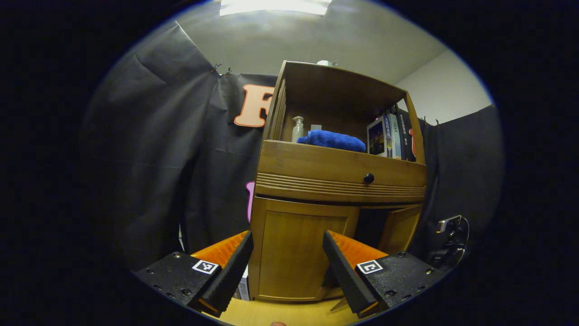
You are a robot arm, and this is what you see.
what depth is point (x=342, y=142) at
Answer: 15.2 in
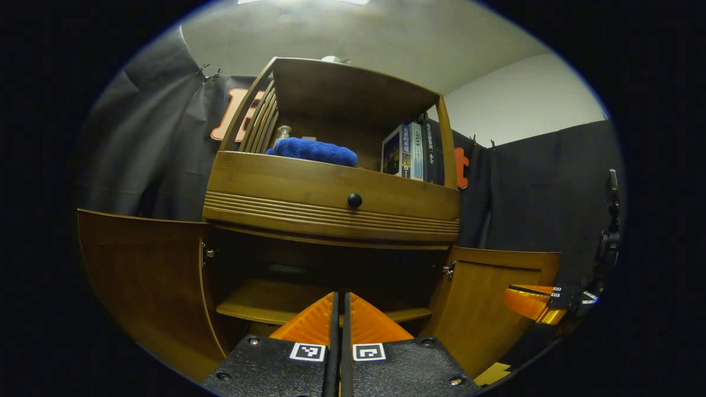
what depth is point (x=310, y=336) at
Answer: 2.7 in
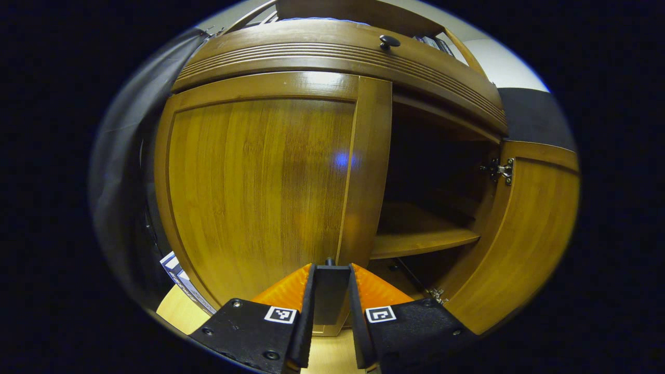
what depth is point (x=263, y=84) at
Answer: 4.5 in
